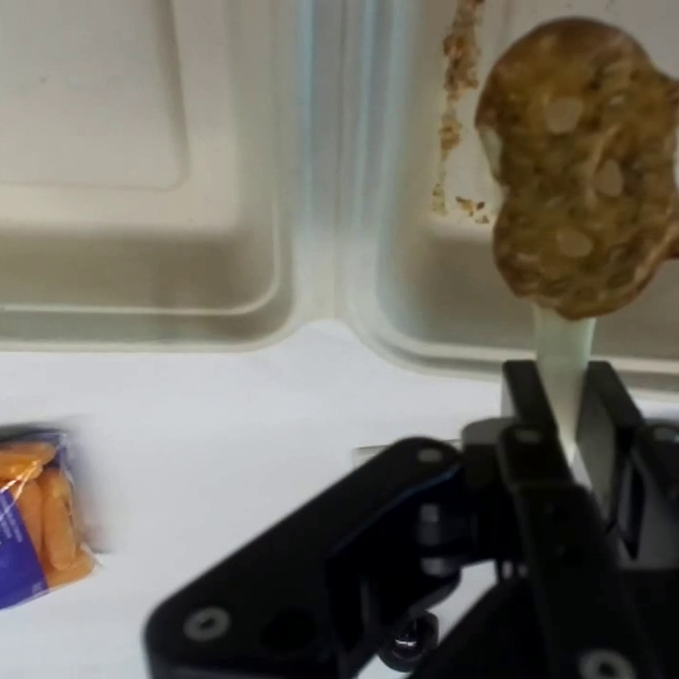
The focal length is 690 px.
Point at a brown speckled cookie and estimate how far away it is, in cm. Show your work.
Pixel: (581, 109)
Opposite edges: (493, 172), (674, 164)
Span in the image = sqrt((674 - 493)**2 + (172 - 164)**2) = 181 px
Physical span ~ 3.4 cm
Distance = focal length * physical span / span in the image = 690 * 3.4 / 181 = 13.0 cm
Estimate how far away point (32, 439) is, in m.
0.26
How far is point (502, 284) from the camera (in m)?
0.22
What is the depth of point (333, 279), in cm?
18.6
